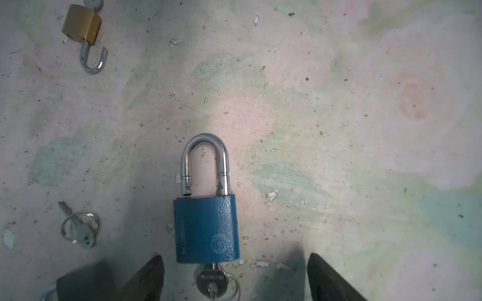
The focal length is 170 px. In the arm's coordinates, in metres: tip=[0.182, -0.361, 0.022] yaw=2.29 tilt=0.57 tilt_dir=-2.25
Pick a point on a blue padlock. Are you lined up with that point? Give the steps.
Blue padlock: at (206, 229)
Where the gripper would land: (233, 262)
Gap right in the image ≈ -0.015 m
Gap up in the image ≈ 0.017 m
Image right, in the arm's axes = (cos(yaw), sin(yaw)) = (cos(2.29), sin(2.29)) = (-0.659, 0.752)
Image up, in the arm's axes = (-sin(yaw), cos(yaw)) = (-0.752, -0.659)
Move = gap right × image right + gap up × image up = -0.015 × (-0.659, 0.752) + 0.017 × (-0.752, -0.659) = (-0.003, -0.022) m
Target = tip + move = (0.182, -0.361) + (-0.003, -0.022) = (0.179, -0.383) m
Distance to move = √((-0.003)² + (-0.022)²) = 0.022 m
Lined up (within 0.02 m)? 0.022 ≥ 0.02, so no
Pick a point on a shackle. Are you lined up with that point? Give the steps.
Shackle: at (204, 138)
Where the gripper would land: (233, 262)
Gap right in the image ≈ -0.019 m
Gap up in the image ≈ 0.069 m
Image right, in the arm's axes = (cos(yaw), sin(yaw)) = (cos(2.29), sin(2.29)) = (-0.659, 0.752)
Image up, in the arm's axes = (-sin(yaw), cos(yaw)) = (-0.752, -0.659)
Move = gap right × image right + gap up × image up = -0.019 × (-0.659, 0.752) + 0.069 × (-0.752, -0.659) = (-0.039, -0.060) m
Target = tip + move = (0.182, -0.361) + (-0.039, -0.060) = (0.143, -0.421) m
Distance to move = √((-0.039)² + (-0.060)²) = 0.072 m
Lined up (within 0.02 m)? 0.072 ≥ 0.02, so no
